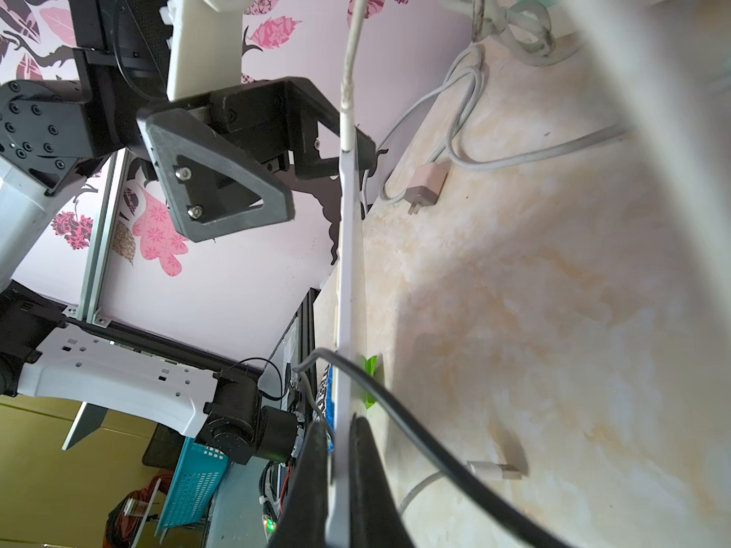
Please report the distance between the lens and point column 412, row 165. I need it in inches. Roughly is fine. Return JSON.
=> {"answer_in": 19}
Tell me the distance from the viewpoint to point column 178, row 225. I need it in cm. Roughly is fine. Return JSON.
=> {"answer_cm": 17}
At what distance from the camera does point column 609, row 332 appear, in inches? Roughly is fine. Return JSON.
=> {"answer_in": 7}
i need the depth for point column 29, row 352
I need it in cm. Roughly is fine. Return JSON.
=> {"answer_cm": 28}
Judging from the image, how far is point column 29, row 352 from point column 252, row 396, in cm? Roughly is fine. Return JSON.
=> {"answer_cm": 25}
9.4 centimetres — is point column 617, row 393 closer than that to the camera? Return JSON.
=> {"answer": false}
